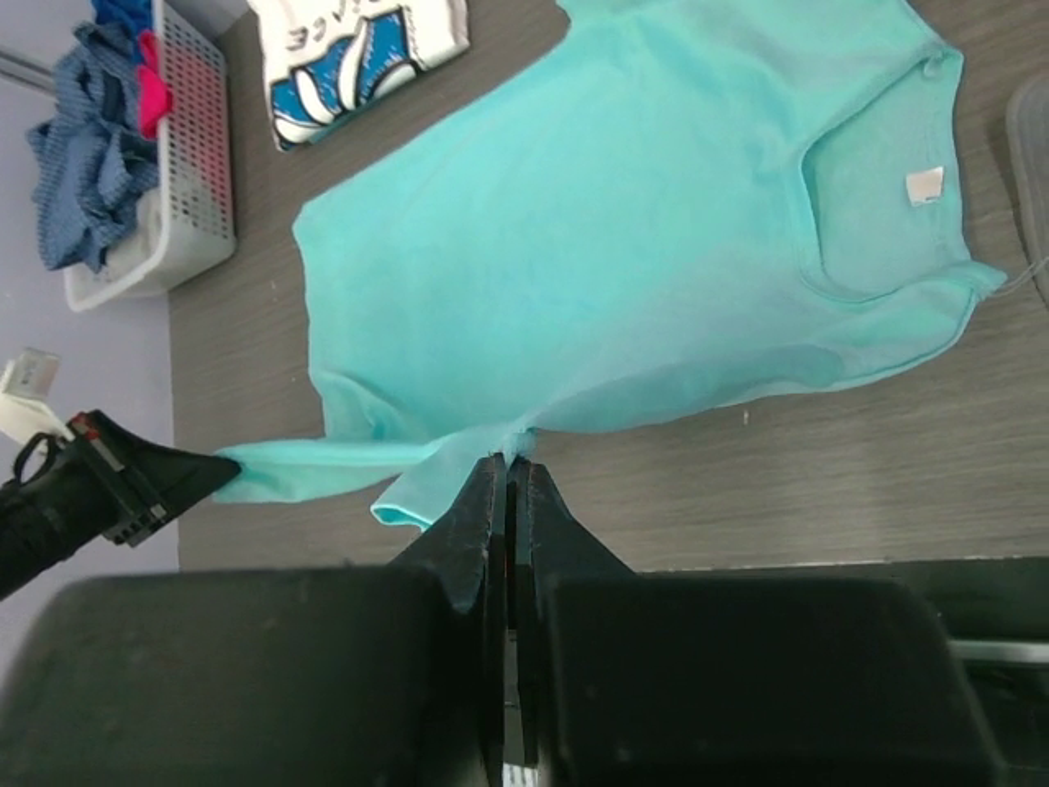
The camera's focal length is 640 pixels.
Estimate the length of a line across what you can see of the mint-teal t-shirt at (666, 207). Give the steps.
True size ~ 57.2 cm
Opposite edges: (310, 323), (951, 116)
Size in pixels = sqrt((951 - 310)**2 + (323 - 116)**2) = 674 px
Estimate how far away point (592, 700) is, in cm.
3.0
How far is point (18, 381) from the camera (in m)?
0.445
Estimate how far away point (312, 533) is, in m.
0.668
